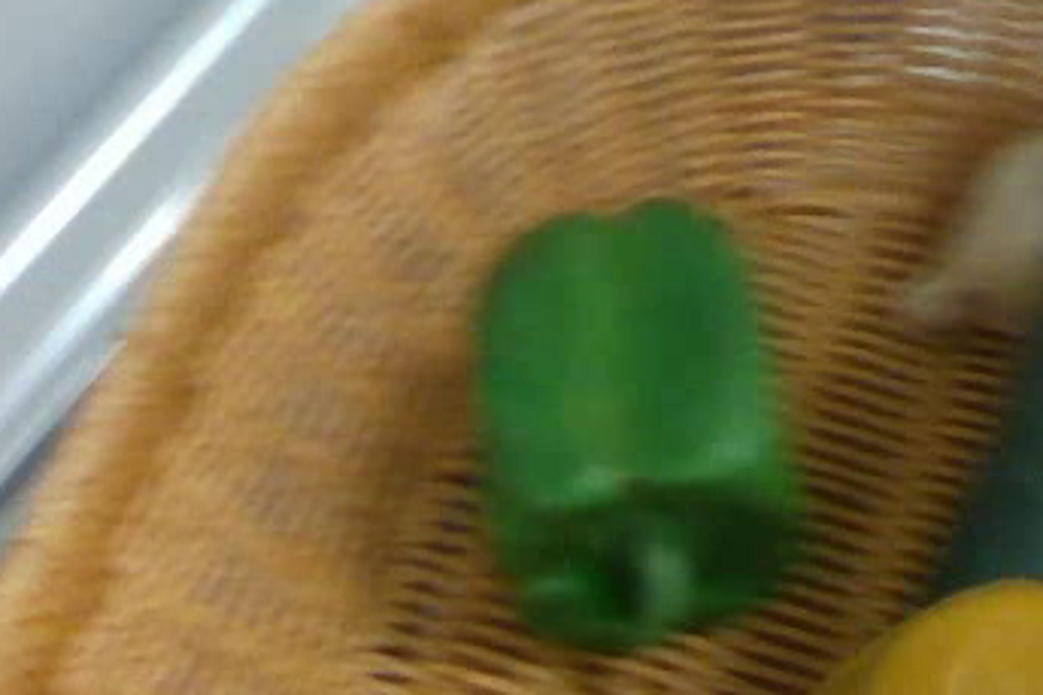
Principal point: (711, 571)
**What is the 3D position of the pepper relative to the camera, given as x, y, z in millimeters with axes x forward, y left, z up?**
354, 15, 28

